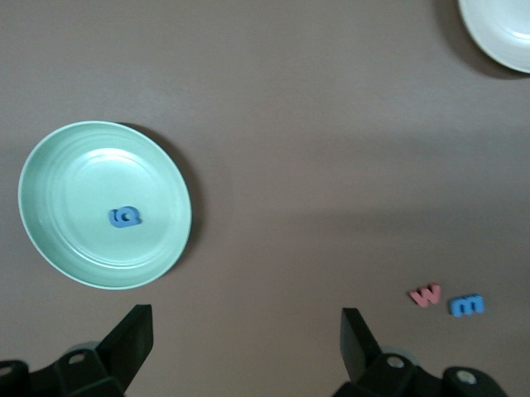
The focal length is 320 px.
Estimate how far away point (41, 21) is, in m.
0.347
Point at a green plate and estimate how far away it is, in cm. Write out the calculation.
Location: (96, 174)
Edges: (41, 141), (168, 268)
Apparent size = √((168 - 41)² + (268 - 141)²) = 180 px
Physical size ≈ 19.7 cm
Distance from the camera = focal length · physical size / apparent size = 320 · 19.7 / 180 = 35.0 cm
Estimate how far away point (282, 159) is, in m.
0.373
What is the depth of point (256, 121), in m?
0.365
